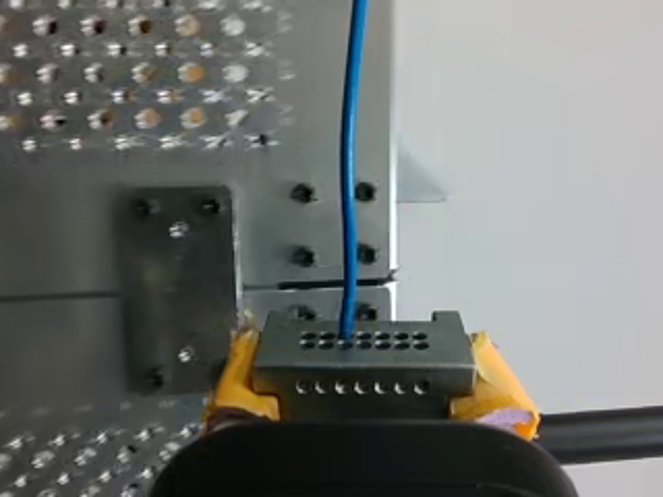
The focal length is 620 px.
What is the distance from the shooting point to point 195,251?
0.296 m

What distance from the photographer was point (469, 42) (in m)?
0.327

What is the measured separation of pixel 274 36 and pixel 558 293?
21.0 cm

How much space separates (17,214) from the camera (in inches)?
11.49

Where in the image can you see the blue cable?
(349,156)

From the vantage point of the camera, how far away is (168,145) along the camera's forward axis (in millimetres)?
293

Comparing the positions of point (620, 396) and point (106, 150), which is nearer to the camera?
point (106, 150)

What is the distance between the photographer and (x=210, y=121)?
0.292 meters

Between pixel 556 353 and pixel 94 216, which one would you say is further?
pixel 556 353

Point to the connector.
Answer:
(363, 359)

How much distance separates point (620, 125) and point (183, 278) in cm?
24.7

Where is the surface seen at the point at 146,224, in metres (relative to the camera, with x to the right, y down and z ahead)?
(-0.086, -0.011, 0.293)

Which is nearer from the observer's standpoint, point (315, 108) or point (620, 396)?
point (315, 108)

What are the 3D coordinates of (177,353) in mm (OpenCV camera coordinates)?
(-74, 50, 302)

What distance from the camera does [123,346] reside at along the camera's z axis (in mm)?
303

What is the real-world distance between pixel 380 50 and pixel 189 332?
161 millimetres

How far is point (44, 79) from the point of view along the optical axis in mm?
286

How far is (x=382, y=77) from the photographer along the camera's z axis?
29.7 cm

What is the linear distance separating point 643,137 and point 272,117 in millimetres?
206
